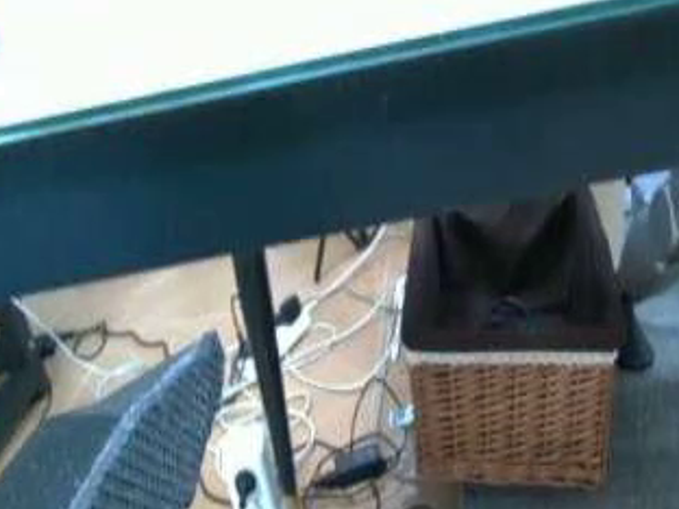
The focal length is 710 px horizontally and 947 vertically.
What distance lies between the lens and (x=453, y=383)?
3.343 ft

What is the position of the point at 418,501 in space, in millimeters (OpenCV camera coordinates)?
(149, 344, 1284)

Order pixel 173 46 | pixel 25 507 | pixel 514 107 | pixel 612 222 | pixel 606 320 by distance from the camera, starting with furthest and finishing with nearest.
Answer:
1. pixel 612 222
2. pixel 606 320
3. pixel 173 46
4. pixel 514 107
5. pixel 25 507

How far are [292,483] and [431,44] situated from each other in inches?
42.76

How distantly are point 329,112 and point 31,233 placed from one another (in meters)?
0.105

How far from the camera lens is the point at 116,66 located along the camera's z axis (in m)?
0.258

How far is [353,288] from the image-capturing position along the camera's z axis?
2.005 m

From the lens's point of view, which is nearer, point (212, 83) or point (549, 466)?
point (212, 83)

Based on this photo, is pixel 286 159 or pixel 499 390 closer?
pixel 286 159

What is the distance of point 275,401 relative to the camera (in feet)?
3.776

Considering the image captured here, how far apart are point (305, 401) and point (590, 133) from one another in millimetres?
1459

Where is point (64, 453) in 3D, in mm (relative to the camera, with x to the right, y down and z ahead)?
(-33, 19, 91)

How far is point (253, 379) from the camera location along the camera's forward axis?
1734 mm

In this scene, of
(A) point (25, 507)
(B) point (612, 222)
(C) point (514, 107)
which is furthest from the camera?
(B) point (612, 222)

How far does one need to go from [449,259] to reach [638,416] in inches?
16.65

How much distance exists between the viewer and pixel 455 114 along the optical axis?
21.6cm

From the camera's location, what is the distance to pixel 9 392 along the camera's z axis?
6.042 feet

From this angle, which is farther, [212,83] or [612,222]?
[612,222]

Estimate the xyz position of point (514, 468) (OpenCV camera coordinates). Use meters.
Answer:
(0.272, 0.248, 1.051)

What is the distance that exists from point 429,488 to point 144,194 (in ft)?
3.747

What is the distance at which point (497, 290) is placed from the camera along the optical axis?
1372 mm

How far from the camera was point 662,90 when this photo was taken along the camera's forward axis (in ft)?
0.674
